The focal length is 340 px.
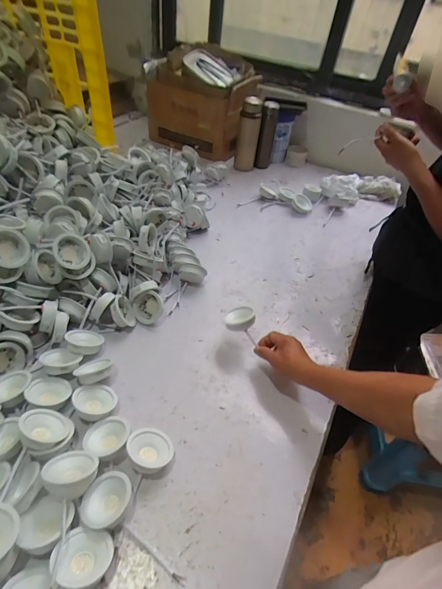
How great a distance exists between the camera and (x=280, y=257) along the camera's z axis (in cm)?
94.7

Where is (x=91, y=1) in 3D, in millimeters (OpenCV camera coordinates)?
(-285, -647, 745)

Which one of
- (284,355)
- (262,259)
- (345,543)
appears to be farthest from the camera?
(345,543)

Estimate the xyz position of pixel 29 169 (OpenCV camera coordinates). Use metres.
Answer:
(-0.418, -0.274, 0.732)

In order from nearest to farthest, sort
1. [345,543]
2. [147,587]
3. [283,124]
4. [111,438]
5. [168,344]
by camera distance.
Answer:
[147,587] → [111,438] → [168,344] → [345,543] → [283,124]

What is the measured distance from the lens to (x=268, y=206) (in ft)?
3.71

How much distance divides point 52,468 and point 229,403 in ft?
0.97

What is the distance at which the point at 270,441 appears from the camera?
22.64 inches

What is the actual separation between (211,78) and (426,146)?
81.0 cm

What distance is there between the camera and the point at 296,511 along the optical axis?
1.657 feet

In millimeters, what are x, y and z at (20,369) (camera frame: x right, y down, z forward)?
(-370, 139, 613)

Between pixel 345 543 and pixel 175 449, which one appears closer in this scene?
pixel 175 449

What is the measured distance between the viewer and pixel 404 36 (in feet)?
3.18

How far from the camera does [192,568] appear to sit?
1.455 ft

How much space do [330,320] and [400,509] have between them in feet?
2.89

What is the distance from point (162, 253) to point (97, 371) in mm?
347

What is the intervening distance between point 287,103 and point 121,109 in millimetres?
847

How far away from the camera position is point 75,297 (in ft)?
2.34

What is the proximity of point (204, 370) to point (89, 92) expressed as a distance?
31.99 inches

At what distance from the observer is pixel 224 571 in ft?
1.47

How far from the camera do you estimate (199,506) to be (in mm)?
494

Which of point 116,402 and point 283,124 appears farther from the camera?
point 283,124

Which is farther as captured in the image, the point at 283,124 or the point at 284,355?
the point at 283,124
